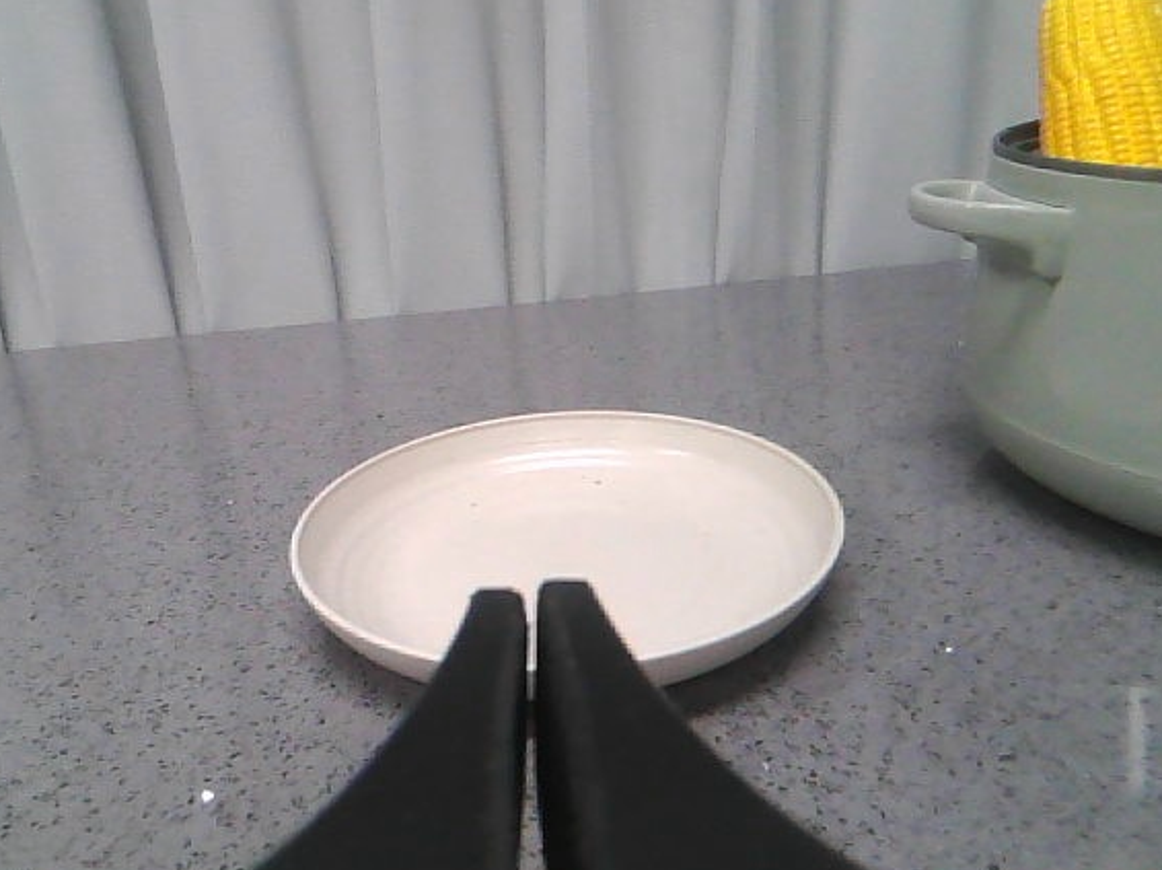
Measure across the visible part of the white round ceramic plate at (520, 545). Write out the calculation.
Real size ≈ 18.9 cm
Edges: (293, 544), (840, 548)
Apparent size = sqrt((840 - 293)^2 + (548 - 544)^2) = 547 px
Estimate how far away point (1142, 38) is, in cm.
38.1
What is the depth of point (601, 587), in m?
0.36
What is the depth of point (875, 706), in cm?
30.0
